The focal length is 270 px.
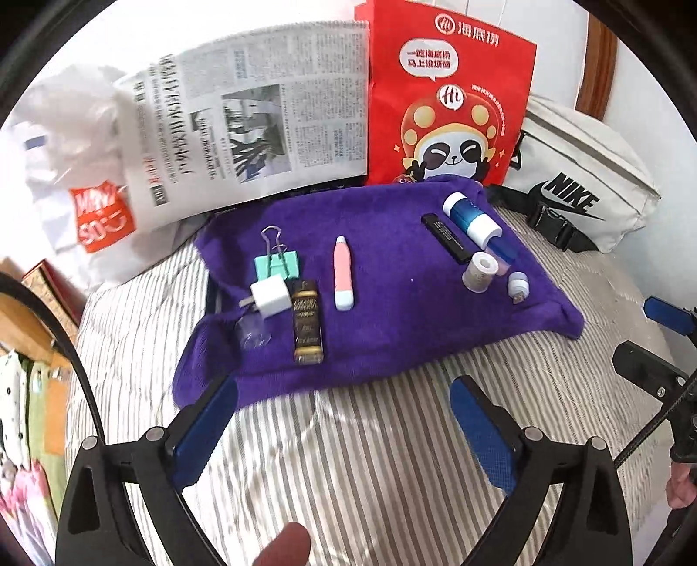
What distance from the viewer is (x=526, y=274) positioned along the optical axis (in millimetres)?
240

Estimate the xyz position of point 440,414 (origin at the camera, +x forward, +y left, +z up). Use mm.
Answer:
(188, -76, -89)

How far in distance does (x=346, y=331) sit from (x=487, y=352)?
0.130 m

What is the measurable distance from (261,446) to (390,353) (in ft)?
0.397

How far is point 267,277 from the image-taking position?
254 mm

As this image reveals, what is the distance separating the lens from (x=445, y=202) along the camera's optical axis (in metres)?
0.299

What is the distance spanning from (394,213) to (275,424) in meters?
0.264

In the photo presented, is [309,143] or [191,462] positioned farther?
[309,143]

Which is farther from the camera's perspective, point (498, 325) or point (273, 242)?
point (273, 242)

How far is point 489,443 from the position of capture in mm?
71

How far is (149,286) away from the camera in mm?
269

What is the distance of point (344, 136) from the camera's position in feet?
0.858

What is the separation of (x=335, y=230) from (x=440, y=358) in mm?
181

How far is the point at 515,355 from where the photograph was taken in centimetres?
21.1

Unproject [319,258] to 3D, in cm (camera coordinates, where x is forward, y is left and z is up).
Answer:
(27.4, 2.5, 4.4)

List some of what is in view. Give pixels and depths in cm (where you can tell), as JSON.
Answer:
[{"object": "tape roll", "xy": [479, 271], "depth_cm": 22.9}, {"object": "purple towel", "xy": [392, 314], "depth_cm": 23.7}, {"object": "newspaper", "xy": [244, 118], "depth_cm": 21.4}, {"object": "small plug", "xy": [517, 288], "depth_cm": 23.0}, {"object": "blue-white bottle", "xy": [470, 216], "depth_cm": 27.3}, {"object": "white Nike pouch", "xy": [583, 192]}]

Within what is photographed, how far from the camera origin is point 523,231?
0.318 meters

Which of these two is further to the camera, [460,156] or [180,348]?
[460,156]
